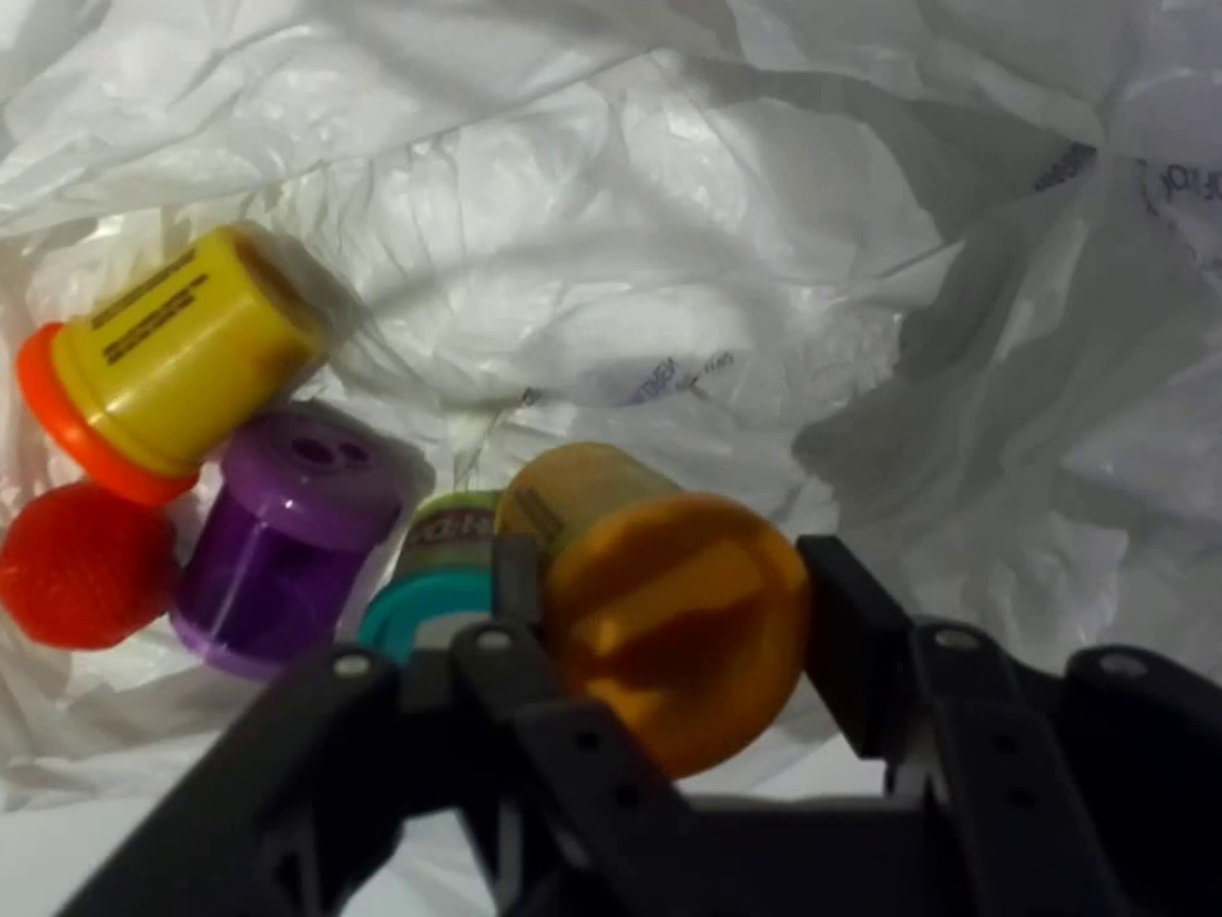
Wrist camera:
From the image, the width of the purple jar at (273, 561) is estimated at 4 cm.
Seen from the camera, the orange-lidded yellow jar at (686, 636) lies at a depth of 15 cm.
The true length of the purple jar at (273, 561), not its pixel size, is 7 cm.
